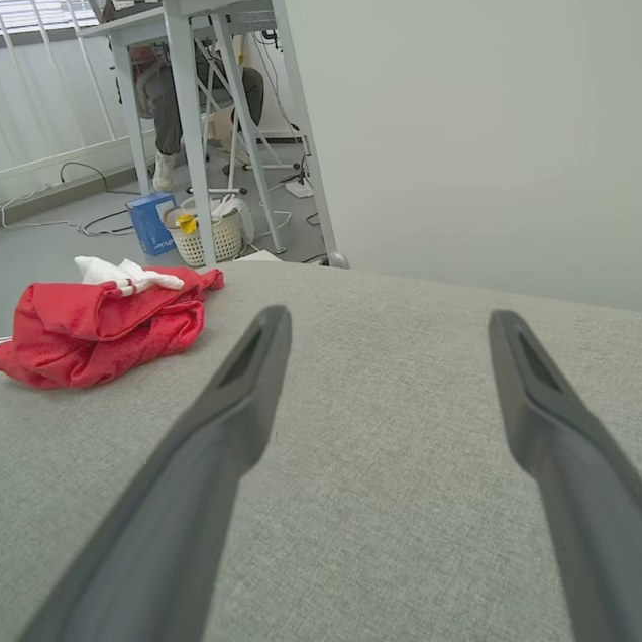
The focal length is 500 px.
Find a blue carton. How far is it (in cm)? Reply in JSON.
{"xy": [150, 206], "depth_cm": 162.3}
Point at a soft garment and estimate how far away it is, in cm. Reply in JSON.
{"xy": [92, 330], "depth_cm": 35.3}
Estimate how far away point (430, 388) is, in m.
0.32
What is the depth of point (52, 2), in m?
2.47
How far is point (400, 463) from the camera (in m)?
0.27
